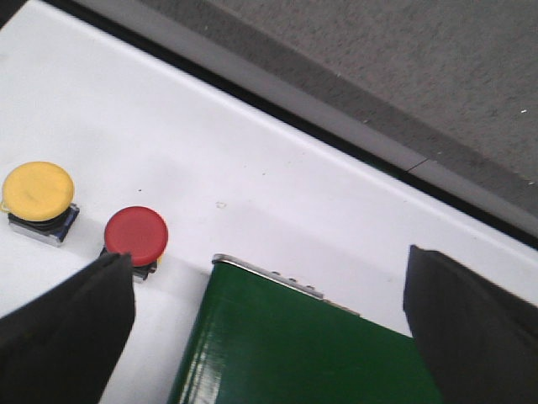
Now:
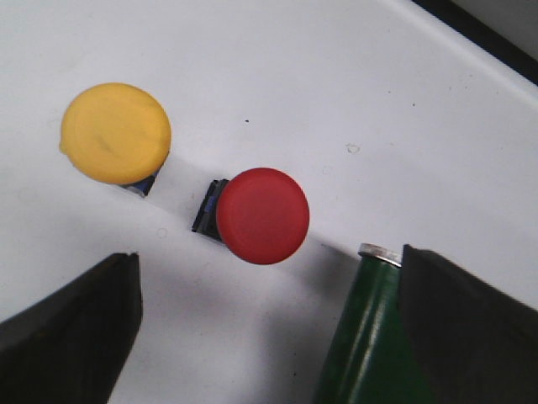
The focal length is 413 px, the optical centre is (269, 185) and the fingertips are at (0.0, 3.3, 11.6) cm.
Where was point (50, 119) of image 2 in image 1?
out of view
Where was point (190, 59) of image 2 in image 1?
[98, 151]
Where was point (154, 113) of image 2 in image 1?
[62, 177]
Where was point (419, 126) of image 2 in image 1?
[270, 188]
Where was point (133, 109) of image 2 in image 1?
[48, 175]
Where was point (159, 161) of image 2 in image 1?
[65, 204]
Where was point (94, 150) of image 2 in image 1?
[23, 199]
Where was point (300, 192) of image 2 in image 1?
[161, 220]
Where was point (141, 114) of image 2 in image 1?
[54, 177]
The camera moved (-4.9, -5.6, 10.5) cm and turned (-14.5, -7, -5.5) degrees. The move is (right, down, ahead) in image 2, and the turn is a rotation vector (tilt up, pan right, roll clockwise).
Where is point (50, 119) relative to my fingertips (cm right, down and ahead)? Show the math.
Same point in image 1: out of view, so can't triangulate
Estimated depth ≈ 21.4 cm
Right of the camera ≈ -11.2 cm
Down from the camera ≈ -3.3 cm
Offset = (right, down, depth) - fingertips = (-11.2, -3.3, 21.4) - (0.0, 3.3, 11.6) = (-11.2, -6.6, 9.8) cm
Between the fingers? no
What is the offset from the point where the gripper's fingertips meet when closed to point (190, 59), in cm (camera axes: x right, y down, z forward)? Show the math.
Same point in image 1: (98, 151)
Lens distortion: small
Without the rotation = (98, 151) rotated by (14.5, 7, 5.5) degrees = (156, 30)
Disparity in x = 156 - 190 = -34 px
Pixels from centre = 156 - 269 = -113 px
Depth = (focal length × move right - pixels from centre × move ahead) / disparity = (413 × (-4.9) - (-113) × 10.5) / (-34) = (-2023.7 - (-1186.5)) / (-34) = -837.2 / (-34) = 24.6 cm
Right of the camera = (x - centre x) × depth / focal length = (190 - 269) × 24.6 / 413 = -4.7 cm
Down from the camera = (y - centre y) × depth / focal length = (59 - 185) × 24.6 / 413 = -7.5 cm
Offset = (right, down, depth) - fingertips = (-4.7, -7.5, 24.6) - (0.0, 3.3, 11.6) = (-4.7, -10.8, 13.0) cm
Between the fingers? no
